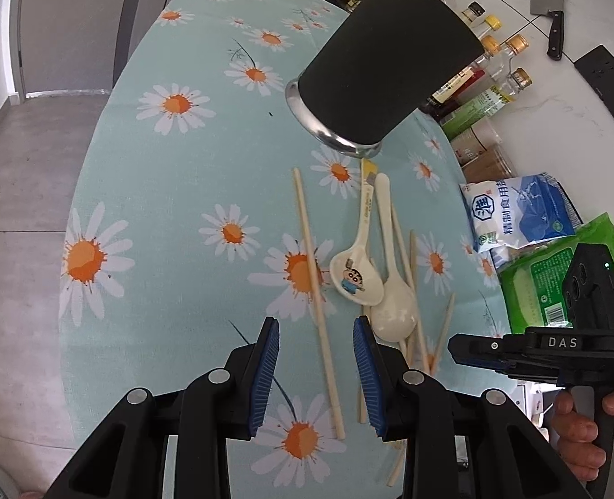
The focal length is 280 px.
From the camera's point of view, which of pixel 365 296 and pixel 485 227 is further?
pixel 485 227

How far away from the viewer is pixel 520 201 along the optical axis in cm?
31.0

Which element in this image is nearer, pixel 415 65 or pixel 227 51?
pixel 415 65

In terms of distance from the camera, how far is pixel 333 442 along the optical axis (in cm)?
14.3

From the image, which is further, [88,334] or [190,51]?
[190,51]

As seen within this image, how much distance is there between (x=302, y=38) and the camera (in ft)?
1.06

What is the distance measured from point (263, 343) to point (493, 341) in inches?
6.69

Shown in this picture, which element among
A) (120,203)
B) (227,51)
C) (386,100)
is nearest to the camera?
(120,203)

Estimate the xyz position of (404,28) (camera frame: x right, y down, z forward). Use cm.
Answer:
(6.8, -16.0, 14.5)

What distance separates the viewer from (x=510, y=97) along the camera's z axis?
32.0 centimetres

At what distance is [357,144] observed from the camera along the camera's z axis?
25.2cm

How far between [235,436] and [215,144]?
18.0cm

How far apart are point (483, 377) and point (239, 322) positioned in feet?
0.90

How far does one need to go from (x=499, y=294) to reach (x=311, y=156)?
31.9cm

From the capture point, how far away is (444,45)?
5.70 inches

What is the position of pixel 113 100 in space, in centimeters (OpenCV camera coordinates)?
(-14.7, -11.3, 15.0)

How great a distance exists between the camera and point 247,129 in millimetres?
202

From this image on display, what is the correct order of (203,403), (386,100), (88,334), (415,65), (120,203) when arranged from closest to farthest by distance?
1. (203,403)
2. (88,334)
3. (120,203)
4. (415,65)
5. (386,100)

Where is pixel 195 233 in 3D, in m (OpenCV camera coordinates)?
(-0.065, -0.010, 0.153)

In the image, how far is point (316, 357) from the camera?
6.38 inches

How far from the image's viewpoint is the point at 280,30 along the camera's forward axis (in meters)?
0.31

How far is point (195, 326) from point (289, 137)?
16.8cm

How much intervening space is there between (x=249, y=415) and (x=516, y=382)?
0.41 m
